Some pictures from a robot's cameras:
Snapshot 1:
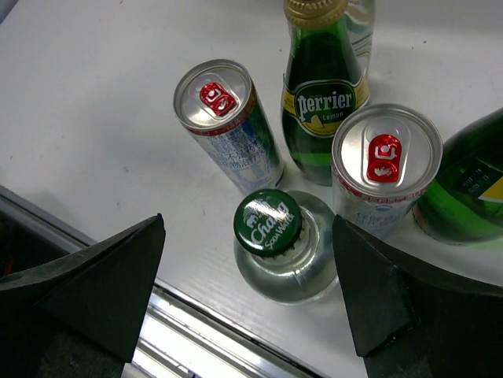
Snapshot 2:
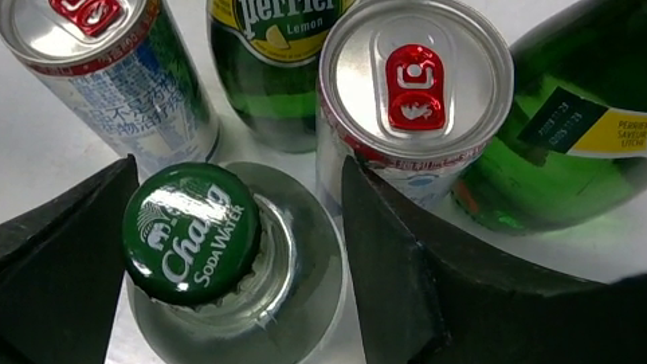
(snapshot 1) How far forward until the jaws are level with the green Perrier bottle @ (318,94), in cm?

The green Perrier bottle @ (318,94) is 7.1 centimetres ahead.

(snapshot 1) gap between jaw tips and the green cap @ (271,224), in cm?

About 3.6 centimetres from the green cap @ (271,224).

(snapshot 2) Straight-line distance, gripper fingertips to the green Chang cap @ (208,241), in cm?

The green Chang cap @ (208,241) is 5.4 centimetres away.

